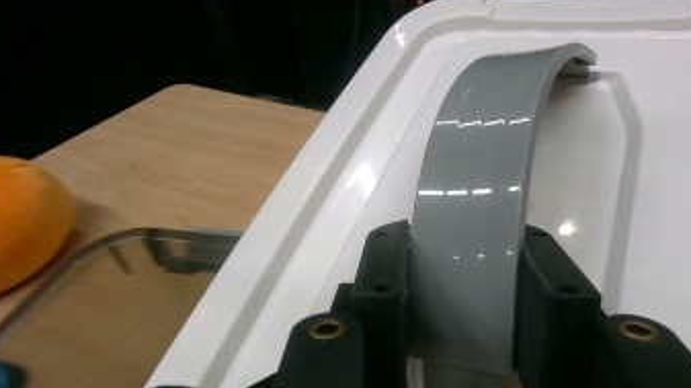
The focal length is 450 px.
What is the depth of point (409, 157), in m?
0.179
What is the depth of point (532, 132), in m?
0.095
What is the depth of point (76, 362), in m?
0.344
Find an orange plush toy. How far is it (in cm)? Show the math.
Position in the image: (13, 226)
Endpoints: (27, 161), (27, 278)
Apparent size = 278 - 161 = 117 px
Real size ≈ 10.5 cm
Distance from the camera = focal length · real size / apparent size = 450 · 10.5 / 117 = 40.4 cm
